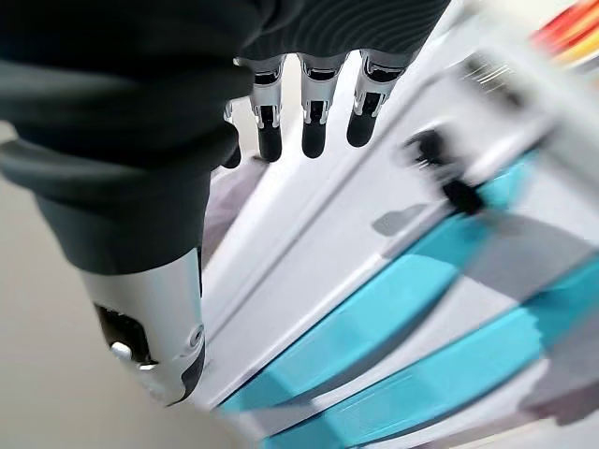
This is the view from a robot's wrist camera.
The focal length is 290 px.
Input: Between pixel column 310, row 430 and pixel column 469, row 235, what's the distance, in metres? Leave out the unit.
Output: 0.308
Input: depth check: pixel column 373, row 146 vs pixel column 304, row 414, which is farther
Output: pixel column 304, row 414
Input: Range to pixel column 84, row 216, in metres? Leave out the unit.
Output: 0.053
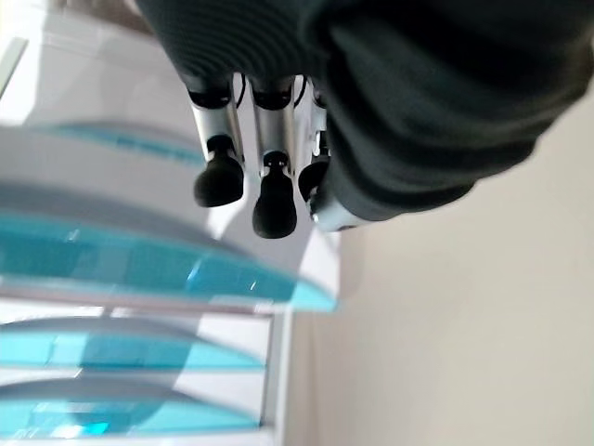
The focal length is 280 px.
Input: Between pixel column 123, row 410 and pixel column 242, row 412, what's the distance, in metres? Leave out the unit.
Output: 0.144
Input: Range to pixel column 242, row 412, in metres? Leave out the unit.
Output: 0.393
